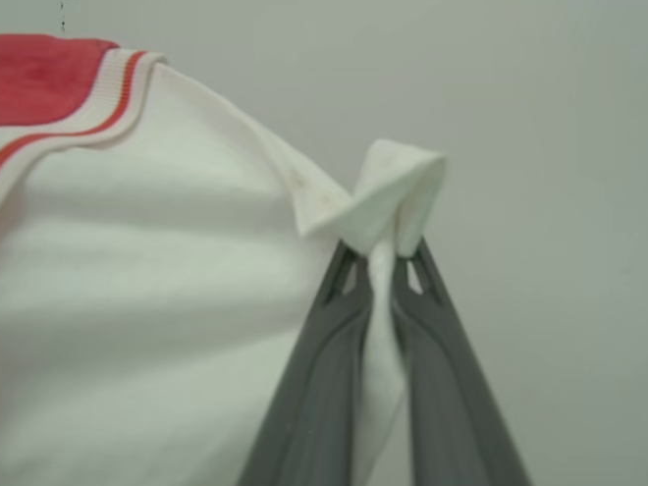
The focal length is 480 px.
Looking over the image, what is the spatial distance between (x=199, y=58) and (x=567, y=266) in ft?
1.200

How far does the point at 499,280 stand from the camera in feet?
1.360

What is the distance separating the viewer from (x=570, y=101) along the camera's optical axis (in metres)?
0.360

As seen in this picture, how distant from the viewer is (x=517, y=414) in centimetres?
44.7

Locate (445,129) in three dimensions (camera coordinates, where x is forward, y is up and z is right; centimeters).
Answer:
(38.6, 9.5, 10.2)

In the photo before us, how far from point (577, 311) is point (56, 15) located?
52.9 cm

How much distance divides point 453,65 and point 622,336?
285 mm

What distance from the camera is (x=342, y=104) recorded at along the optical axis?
1.301ft

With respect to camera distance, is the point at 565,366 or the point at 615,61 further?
the point at 565,366

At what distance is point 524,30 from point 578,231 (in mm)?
174

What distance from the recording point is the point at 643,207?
374mm

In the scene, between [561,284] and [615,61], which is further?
[561,284]

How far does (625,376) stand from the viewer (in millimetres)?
418

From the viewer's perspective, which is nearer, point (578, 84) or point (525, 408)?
point (578, 84)

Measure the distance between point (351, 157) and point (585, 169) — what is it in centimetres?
19.8

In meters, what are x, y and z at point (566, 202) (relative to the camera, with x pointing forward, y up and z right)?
(0.385, 0.034, 0.206)

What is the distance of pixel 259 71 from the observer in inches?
15.84

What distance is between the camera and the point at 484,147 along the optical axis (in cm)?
38.4

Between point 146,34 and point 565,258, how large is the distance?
1.346 ft

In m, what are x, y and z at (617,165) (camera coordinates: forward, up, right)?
(0.368, 0.064, 0.243)

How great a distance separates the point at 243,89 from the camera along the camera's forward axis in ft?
1.345
